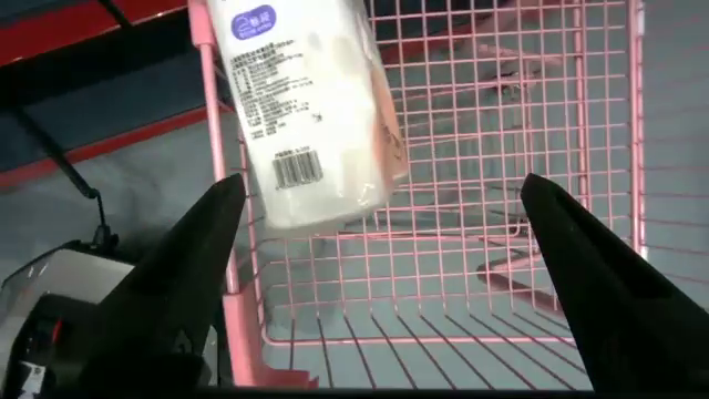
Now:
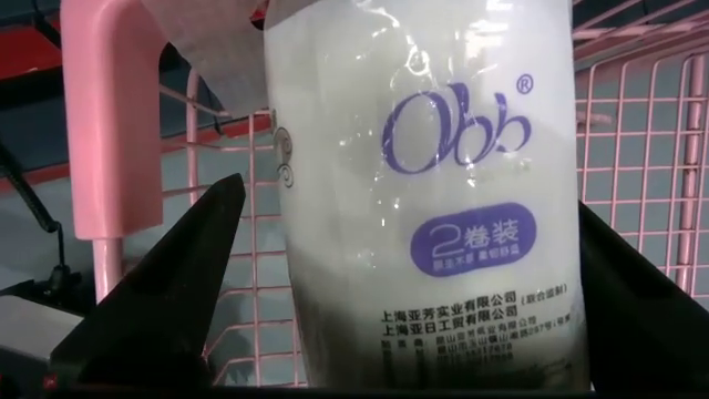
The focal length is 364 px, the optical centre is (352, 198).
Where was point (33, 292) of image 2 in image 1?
[82, 246]
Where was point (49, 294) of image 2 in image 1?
[95, 248]
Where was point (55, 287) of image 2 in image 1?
[100, 242]
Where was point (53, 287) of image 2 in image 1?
[98, 243]
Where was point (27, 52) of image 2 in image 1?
[93, 20]
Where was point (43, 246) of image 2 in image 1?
[80, 222]
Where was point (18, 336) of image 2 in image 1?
[73, 284]
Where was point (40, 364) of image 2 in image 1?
[92, 307]
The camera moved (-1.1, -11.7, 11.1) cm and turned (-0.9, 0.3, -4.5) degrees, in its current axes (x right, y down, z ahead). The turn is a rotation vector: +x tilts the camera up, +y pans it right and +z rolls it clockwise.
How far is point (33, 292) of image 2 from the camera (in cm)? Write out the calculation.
Match in image 1: (82, 246)
Lens distortion: small
Corrected for the turn = (82, 246) rotated by (0.9, -0.3, 4.5) degrees = (77, 219)
Parallax in y = 219 - 292 = -73 px
Pixels from centre = 219 - 198 = 21 px
Depth = (focal length * move down - pixels from centre * move ahead) / parallax = (364 * (-11.7) - 21 * 11.1) / (-73) = (-4258.8 - 233.1) / (-73) = -4491.9 / (-73) = 61.5 cm
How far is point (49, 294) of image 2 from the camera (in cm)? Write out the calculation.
Match in image 1: (95, 248)
Lens distortion: small
Corrected for the turn = (95, 248) rotated by (0.9, -0.3, 4.5) degrees = (90, 222)
Parallax in y = 222 - 294 = -72 px
Pixels from centre = 222 - 198 = 24 px
Depth = (focal length * move down - pixels from centre * move ahead) / parallax = (364 * (-11.7) - 24 * 11.1) / (-72) = (-4258.8 - 266.4) / (-72) = -4525.2 / (-72) = 62.8 cm
